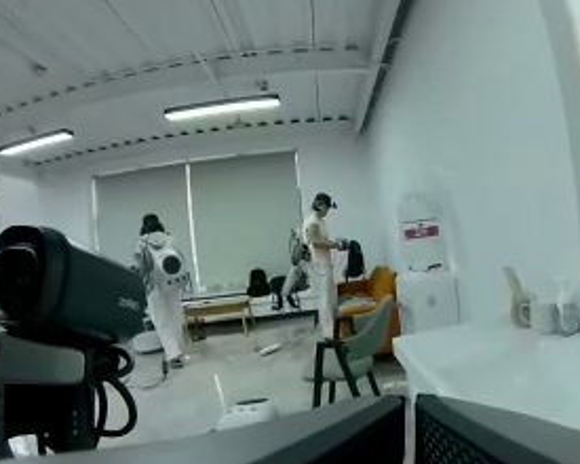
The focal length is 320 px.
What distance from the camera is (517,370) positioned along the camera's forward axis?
1.705ft

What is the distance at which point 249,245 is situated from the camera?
164.10 inches

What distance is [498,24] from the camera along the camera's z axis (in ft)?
3.00

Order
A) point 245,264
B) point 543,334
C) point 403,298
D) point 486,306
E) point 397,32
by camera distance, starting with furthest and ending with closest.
point 245,264 > point 397,32 > point 403,298 > point 486,306 > point 543,334

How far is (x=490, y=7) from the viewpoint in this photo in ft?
3.13

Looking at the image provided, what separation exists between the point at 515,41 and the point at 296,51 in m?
2.43

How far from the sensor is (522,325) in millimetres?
733

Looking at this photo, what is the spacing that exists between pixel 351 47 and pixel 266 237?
239.8 cm

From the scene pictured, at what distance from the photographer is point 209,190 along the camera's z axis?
4243 millimetres

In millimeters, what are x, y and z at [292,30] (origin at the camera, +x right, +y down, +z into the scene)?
(-78, -1725, 2591)

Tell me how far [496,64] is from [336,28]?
1960mm

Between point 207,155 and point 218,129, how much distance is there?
1.247 ft

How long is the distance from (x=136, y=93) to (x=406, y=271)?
9.850 feet

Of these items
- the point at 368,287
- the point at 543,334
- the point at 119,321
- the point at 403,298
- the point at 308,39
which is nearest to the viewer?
the point at 119,321

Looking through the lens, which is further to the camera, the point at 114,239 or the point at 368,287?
the point at 114,239

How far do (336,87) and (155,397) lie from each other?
11.840 feet

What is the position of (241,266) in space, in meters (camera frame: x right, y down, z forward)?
(-0.614, 0.431, 4.181)

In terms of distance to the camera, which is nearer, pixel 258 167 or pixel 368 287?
pixel 368 287

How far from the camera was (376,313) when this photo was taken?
5.062 ft

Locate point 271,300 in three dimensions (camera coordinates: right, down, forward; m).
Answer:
(-0.265, 0.885, 4.257)

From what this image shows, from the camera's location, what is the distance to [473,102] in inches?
47.43

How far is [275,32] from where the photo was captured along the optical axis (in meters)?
2.62
